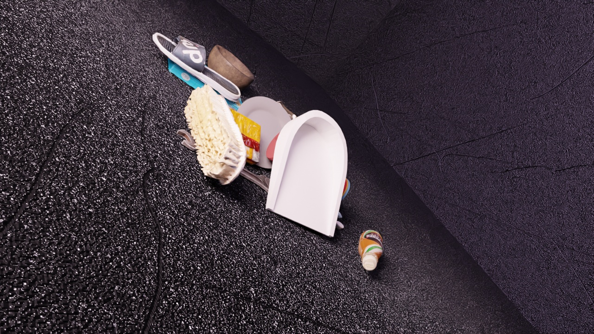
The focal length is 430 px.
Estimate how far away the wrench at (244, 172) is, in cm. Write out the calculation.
Edges: (176, 132), (268, 185)
Physical size parallel to the image plane ≈ 21.9 cm
Size in pixels = √((268 - 176)² + (185 - 132)²) = 106 px
Distance from the camera = focal length · physical size / size in pixels = 430 · 21.9 / 106 = 88.8 cm
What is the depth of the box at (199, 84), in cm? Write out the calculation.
Edges: (167, 66), (239, 105)
Physical size parallel to the image plane ≈ 22.4 cm
Size in pixels = √((239 - 167)² + (105 - 66)²) = 82 px
Distance from the camera = focal length · physical size / size in pixels = 430 · 22.4 / 82 = 117.5 cm
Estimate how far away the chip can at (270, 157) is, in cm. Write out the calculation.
Edges: (269, 143), (347, 194)
Physical size parallel to the image plane ≈ 22.6 cm
Size in pixels = √((347 - 269)² + (194 - 143)²) = 93 px
Distance from the camera = focal length · physical size / size in pixels = 430 · 22.6 / 93 = 104.5 cm
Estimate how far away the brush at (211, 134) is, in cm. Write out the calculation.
Edges: (200, 87), (230, 183)
Physical size parallel to the image plane ≈ 19.0 cm
Size in pixels = √((230 - 200)² + (183 - 87)²) = 101 px
Distance from the camera = focal length · physical size / size in pixels = 430 · 19.0 / 101 = 80.9 cm
